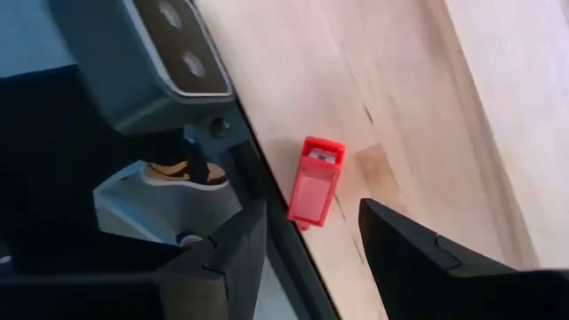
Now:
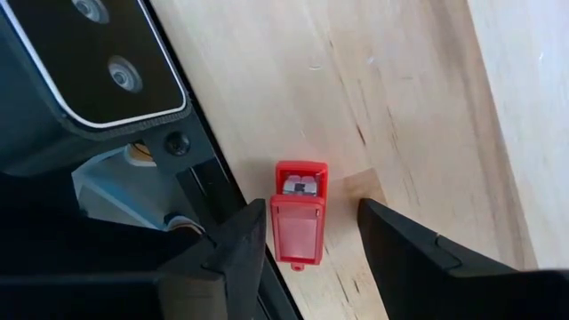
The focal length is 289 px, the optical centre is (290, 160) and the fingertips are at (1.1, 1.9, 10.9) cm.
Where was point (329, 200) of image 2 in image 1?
[343, 170]
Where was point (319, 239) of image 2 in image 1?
[328, 202]
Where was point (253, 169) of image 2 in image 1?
[282, 147]
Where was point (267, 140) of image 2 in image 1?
[293, 123]
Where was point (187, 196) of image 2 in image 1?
[227, 175]
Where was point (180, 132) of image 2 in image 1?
[221, 119]
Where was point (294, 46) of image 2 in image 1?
[314, 48]
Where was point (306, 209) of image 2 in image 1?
[325, 171]
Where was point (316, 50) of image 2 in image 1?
[331, 50]
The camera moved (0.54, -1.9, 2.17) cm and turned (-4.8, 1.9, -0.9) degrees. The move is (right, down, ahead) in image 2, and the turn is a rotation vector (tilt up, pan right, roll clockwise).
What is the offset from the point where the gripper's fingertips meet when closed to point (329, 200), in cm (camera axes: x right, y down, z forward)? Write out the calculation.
Match in image 1: (343, 170)
Lens distortion: small
With the camera's turn undone = (343, 170) rotated by (4.8, -1.9, 0.9) degrees = (333, 147)
Disparity in y = 147 − 200 = -53 px
Pixels from centre = 147 − 160 = -13 px
Depth = (focal length × move down − pixels from centre × move ahead) ÷ disparity = (289 × (-1.9) − (-13) × 2.17) ÷ (-53) = (-549.1 − (-28.21)) ÷ (-53) = -520.89 ÷ (-53) = 9.8 cm
Right of the camera = (x − centre x) × depth ÷ focal length = (329 − 290) × 9.8 ÷ 289 = 1.3 cm
Down from the camera = (y − centre y) × depth ÷ focal length = (200 − 160) × 9.8 ÷ 289 = 1.4 cm
Offset = (right, down, depth) − fingertips = (1.3, 1.4, 9.8) − (1.1, 1.9, 10.9) = (0.2, -0.5, -1.1) cm
Is that point where the fingertips would close? yes
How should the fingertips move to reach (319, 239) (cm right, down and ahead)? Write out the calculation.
Match in image 1: (328, 202)
Lens distortion: small
With the camera's turn undone = (328, 202) rotated by (4.8, -1.9, 0.9) degrees = (318, 178)
Disparity in y = 178 − 239 = -61 px
Pixels from centre = 178 − 160 = 18 px
Depth = (focal length × move down − pixels from centre × move ahead) ÷ disparity = (289 × (-1.9) − 18 × 2.17) ÷ (-61) = (-549.1 − 39.06) ÷ (-61) = -588.16 ÷ (-61) = 9.6 cm
Right of the camera = (x − centre x) × depth ÷ focal length = (319 − 290) × 9.6 ÷ 289 = 1.0 cm
Down from the camera = (y − centre y) × depth ÷ focal length = (239 − 160) × 9.6 ÷ 289 = 2.6 cm
Offset = (right, down, depth) − fingertips = (1.0, 2.6, 9.6) − (1.1, 1.9, 10.9) = (-0.1, 0.7, -1.3) cm
Is that point where the fingertips would close? yes
